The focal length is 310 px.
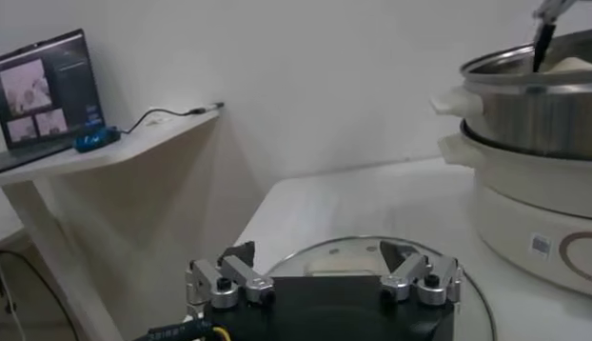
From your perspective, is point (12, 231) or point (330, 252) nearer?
point (330, 252)

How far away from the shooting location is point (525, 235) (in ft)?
1.021

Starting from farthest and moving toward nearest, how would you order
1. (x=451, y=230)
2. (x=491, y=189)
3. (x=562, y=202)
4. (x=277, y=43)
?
(x=277, y=43) > (x=451, y=230) > (x=491, y=189) > (x=562, y=202)

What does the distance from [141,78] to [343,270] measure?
2.364ft

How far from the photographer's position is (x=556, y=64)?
41.3 cm

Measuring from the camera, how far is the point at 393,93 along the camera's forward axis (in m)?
0.669

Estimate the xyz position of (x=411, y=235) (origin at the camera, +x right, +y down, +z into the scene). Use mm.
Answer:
(168, 94, 449)

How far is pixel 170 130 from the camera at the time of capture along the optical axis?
0.589m

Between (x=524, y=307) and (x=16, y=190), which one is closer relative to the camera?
(x=524, y=307)

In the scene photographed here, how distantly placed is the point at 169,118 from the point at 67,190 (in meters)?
0.500

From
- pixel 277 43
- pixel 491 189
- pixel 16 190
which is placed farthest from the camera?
pixel 16 190

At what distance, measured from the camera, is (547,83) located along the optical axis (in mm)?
247

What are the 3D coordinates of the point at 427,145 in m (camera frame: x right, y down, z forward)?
(0.295, -0.056, 0.694)

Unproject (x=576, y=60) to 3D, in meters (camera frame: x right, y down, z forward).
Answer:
(0.336, -0.132, 0.366)

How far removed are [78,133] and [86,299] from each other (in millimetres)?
459

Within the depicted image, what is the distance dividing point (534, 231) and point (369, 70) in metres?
0.459

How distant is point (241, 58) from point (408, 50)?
0.363 m

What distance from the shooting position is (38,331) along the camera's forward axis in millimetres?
1176

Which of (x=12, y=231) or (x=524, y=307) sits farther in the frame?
(x=12, y=231)

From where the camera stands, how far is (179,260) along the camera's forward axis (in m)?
0.963

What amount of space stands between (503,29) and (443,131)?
21.8 centimetres

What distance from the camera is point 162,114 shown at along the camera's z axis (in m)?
0.769

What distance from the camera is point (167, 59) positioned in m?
0.753
